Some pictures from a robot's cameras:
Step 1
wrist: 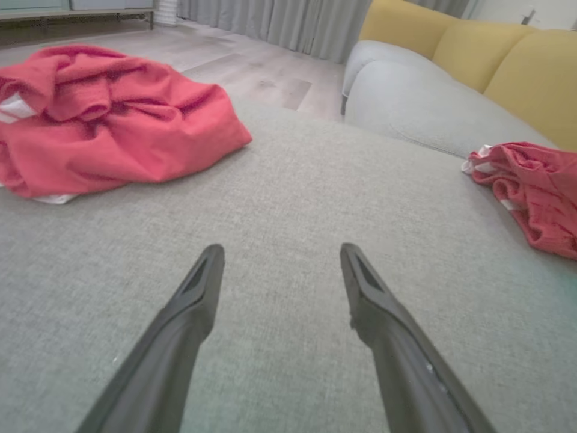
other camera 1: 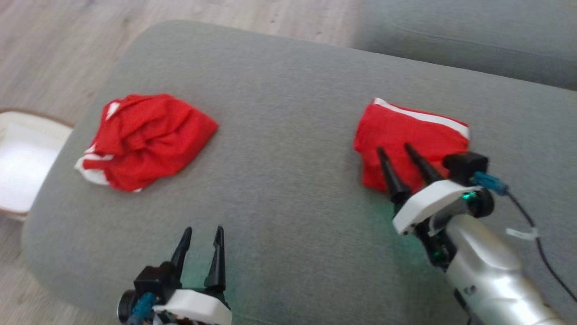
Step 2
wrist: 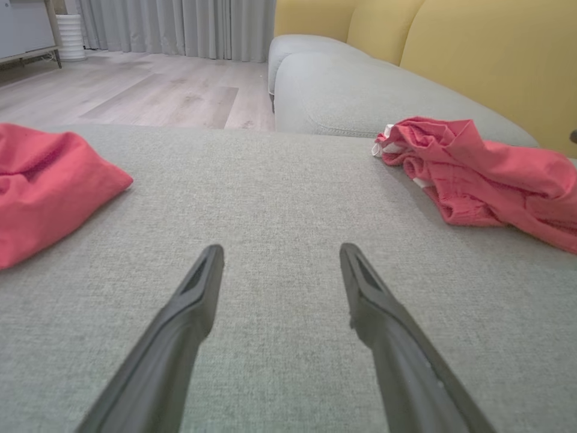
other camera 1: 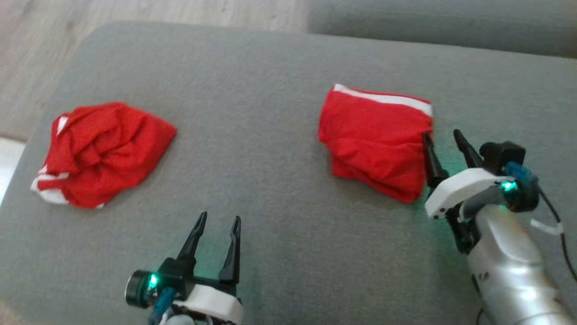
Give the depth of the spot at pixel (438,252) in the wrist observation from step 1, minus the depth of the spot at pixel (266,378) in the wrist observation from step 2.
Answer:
0.082m
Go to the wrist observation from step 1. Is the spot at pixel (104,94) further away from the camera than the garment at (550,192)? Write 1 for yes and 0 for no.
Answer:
0
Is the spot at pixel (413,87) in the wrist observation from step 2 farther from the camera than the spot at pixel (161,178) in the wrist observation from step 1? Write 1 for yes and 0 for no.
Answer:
1
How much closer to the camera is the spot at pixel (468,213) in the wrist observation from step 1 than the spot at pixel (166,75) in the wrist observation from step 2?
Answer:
2.118m
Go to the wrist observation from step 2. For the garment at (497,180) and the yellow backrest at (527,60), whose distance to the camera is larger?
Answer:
the yellow backrest
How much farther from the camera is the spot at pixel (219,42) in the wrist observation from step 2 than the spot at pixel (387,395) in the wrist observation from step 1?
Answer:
3.196m
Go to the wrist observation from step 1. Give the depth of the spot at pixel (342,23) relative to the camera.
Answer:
3.210m
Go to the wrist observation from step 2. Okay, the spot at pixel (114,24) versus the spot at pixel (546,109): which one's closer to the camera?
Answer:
the spot at pixel (546,109)
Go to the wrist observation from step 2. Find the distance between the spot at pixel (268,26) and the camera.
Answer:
3.220m
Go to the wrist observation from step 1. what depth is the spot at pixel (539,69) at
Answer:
1.109m
